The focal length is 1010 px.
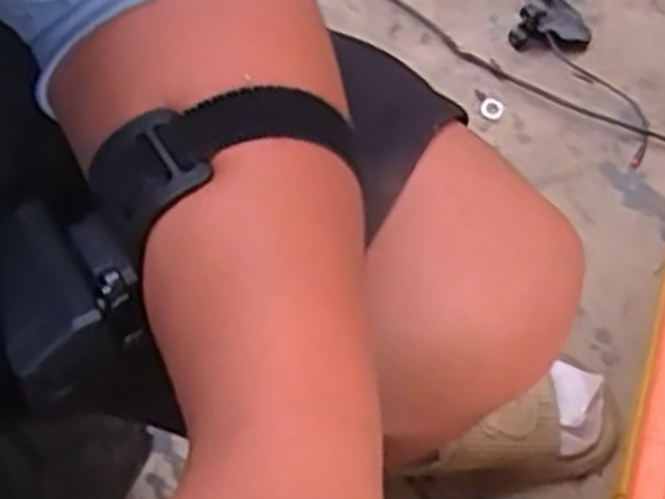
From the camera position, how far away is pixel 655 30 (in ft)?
3.279

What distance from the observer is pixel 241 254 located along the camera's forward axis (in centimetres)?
28.2

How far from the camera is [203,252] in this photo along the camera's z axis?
0.290 meters

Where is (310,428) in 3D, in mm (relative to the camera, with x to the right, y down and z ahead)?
(-5, 44, 253)

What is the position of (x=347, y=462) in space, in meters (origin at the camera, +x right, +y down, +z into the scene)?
(0.004, 0.052, 0.251)

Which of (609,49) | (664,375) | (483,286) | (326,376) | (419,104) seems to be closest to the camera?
(326,376)

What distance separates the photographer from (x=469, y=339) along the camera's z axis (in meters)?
0.382

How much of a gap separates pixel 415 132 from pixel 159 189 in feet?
0.438

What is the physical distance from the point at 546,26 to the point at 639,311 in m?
0.293

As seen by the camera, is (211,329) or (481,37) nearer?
(211,329)

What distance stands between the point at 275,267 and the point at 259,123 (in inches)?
2.28

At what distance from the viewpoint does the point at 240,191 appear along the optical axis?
29.8 centimetres

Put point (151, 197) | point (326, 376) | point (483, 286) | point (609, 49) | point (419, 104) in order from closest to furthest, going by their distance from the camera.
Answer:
point (326, 376)
point (151, 197)
point (483, 286)
point (419, 104)
point (609, 49)

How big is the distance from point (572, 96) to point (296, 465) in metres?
0.795

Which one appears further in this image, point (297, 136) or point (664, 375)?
point (664, 375)

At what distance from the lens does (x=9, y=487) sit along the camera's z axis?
0.427 meters

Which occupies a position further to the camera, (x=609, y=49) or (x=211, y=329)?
(x=609, y=49)

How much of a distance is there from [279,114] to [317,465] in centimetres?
12.1

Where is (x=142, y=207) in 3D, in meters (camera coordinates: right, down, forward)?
(-0.055, -0.012, 0.304)

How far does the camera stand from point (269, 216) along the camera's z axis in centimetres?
29.3

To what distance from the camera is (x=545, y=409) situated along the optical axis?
81.1 centimetres

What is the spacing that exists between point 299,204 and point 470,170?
0.399ft

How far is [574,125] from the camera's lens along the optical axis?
3.173 feet
